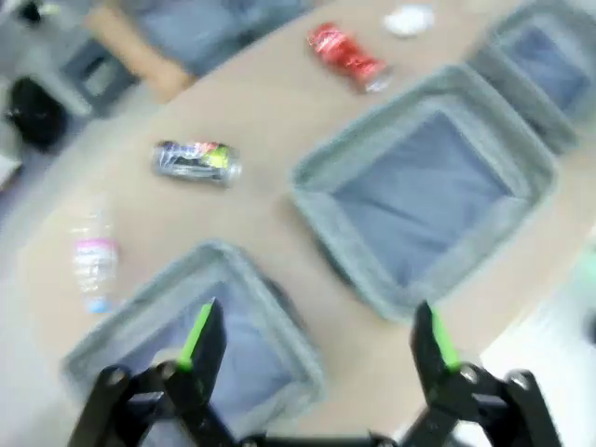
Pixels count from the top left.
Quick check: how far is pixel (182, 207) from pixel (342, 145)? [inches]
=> 9
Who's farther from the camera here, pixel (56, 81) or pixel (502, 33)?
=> pixel (56, 81)
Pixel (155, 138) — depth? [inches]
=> 19
